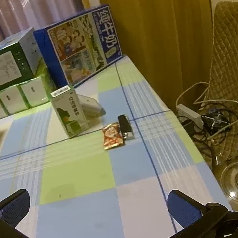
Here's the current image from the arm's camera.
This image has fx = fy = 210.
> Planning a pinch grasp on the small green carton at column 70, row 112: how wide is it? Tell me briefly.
About 2.2in across.
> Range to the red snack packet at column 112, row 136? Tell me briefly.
That's 17.8in.
